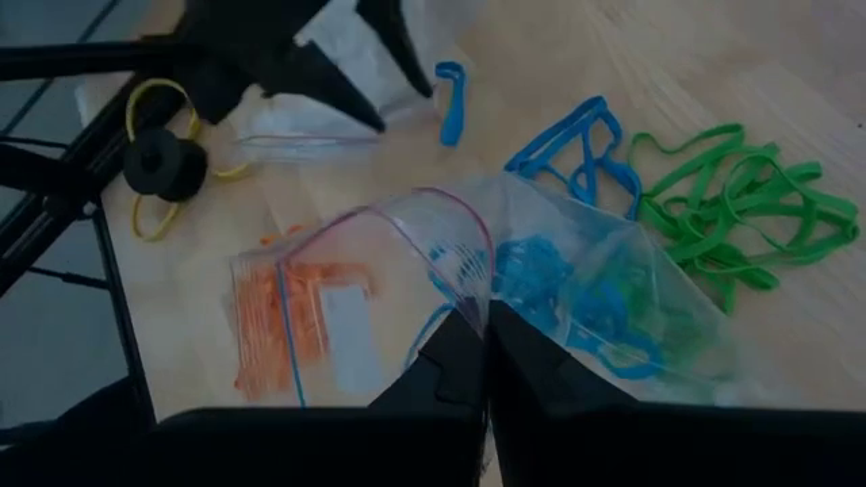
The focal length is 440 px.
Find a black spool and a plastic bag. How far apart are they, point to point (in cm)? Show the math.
Black spool: pixel (167, 160), depth ≈ 41.7 cm
Plastic bag: pixel (341, 291), depth ≈ 34.5 cm
Gap in the image plane ≈ 21.7 cm
Depth gap = 41.7 - 34.5 = 7.2 cm
Straight-line distance = √(gap in the image plane² + depth gap²) = √(21.7² + 7.2²) = 22.9 cm
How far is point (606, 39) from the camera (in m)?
0.30
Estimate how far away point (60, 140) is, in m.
0.53
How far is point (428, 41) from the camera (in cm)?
35.4
